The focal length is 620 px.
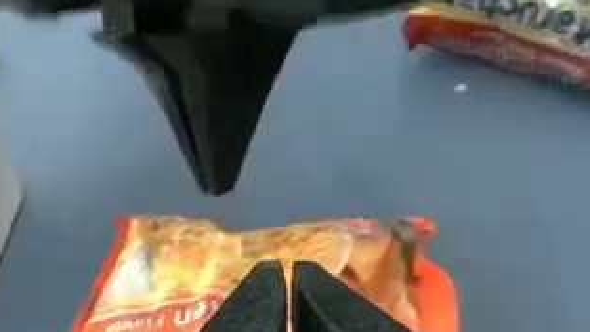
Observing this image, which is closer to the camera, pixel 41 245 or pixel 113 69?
pixel 41 245

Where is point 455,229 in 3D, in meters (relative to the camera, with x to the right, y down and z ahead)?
(0.066, 0.027, 0.266)

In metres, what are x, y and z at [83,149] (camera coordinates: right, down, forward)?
(-0.123, -0.009, 0.347)

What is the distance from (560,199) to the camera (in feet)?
0.879

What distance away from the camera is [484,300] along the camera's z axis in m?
0.241

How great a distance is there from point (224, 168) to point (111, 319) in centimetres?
7.1

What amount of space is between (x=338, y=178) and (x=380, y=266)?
0.091 m

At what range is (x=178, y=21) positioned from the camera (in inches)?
8.45

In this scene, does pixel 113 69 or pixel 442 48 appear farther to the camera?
pixel 113 69

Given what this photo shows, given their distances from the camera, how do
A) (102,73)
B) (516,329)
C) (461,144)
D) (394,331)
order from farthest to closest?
(102,73)
(461,144)
(516,329)
(394,331)

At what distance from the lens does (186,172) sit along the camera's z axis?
1.049ft

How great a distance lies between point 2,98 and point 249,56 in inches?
9.75

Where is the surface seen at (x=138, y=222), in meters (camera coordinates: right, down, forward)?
(-0.063, 0.023, 0.244)

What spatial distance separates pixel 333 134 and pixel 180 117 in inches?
4.11

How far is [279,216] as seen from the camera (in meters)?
0.288

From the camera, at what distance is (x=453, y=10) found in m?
0.319

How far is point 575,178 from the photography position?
274 mm

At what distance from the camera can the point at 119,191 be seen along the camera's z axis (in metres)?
0.318

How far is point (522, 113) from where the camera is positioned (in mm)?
306

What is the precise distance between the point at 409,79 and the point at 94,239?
18.4 cm

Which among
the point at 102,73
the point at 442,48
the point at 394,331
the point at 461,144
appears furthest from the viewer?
the point at 102,73

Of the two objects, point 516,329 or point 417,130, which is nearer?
point 516,329

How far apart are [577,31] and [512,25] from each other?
28 mm
